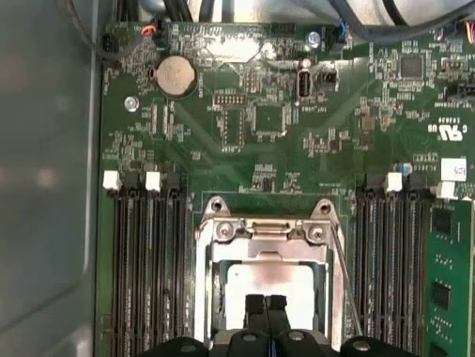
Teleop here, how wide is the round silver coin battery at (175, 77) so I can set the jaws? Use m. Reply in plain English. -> The width across the round silver coin battery at (175, 77) works out to 0.02 meters.
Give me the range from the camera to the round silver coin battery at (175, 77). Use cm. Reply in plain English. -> The round silver coin battery at (175, 77) lies at roughly 19 centimeters from the camera.
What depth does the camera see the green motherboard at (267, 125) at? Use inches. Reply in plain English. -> The green motherboard at (267, 125) is at a depth of 8 inches.
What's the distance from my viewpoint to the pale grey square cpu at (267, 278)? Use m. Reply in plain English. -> In this image, the depth of the pale grey square cpu at (267, 278) is roughly 0.18 meters.
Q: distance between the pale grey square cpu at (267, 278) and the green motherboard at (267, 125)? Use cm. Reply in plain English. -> Taking depth into account, the pale grey square cpu at (267, 278) and the green motherboard at (267, 125) are 8 centimeters apart.
